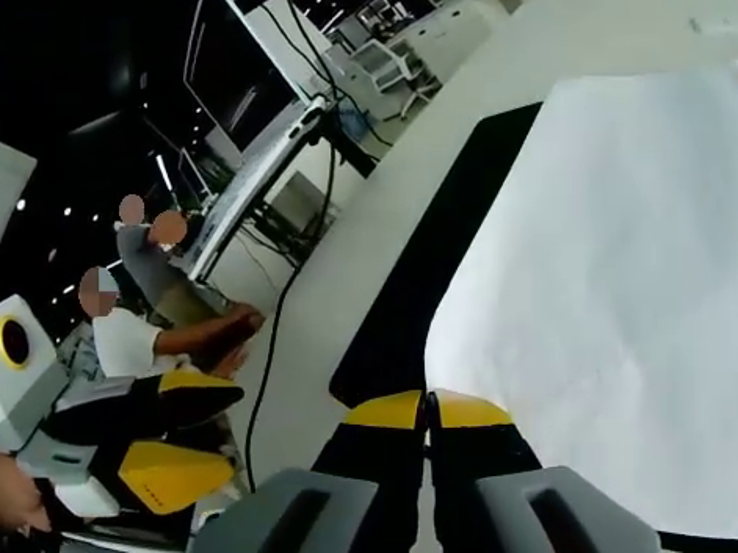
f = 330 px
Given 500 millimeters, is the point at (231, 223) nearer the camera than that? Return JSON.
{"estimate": true}
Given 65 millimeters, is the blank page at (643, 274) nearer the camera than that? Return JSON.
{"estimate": false}
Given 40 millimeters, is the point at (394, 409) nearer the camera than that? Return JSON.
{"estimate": false}
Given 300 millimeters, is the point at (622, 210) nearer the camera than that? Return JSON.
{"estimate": true}
